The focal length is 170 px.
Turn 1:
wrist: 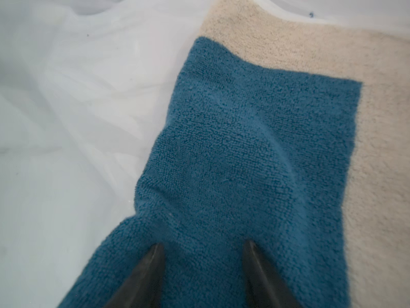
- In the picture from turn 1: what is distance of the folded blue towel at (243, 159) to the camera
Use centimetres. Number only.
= 11.0
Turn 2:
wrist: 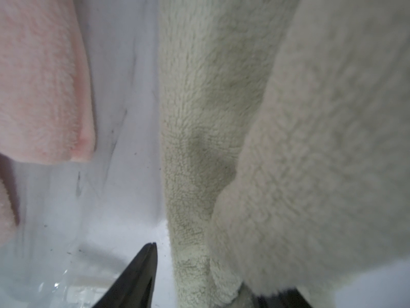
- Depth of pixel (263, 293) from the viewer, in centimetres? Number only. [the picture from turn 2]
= 6.2
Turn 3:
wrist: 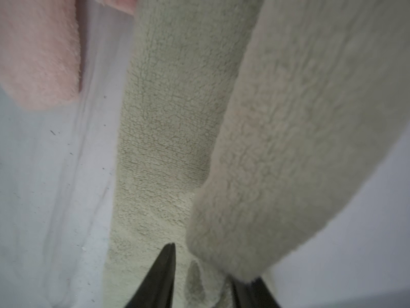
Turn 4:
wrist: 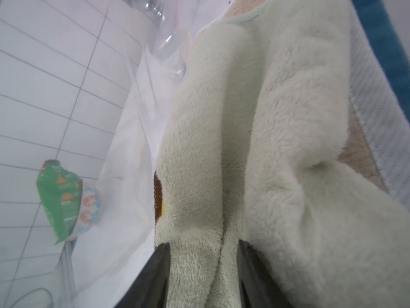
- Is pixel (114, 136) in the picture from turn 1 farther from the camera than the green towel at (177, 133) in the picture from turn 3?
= Yes
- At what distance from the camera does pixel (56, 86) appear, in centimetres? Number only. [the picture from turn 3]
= 11.7
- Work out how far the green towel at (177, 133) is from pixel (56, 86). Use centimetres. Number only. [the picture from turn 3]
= 9.1
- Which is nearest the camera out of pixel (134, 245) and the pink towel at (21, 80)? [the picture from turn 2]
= pink towel at (21, 80)
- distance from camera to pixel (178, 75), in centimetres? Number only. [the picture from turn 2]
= 7.9
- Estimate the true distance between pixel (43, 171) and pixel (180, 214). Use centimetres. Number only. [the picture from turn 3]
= 14.3
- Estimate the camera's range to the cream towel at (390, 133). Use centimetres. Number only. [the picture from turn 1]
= 10.5
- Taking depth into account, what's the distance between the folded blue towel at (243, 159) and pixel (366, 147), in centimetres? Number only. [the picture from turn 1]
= 7.5
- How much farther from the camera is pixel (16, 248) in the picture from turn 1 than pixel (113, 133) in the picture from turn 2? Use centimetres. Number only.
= 5.4
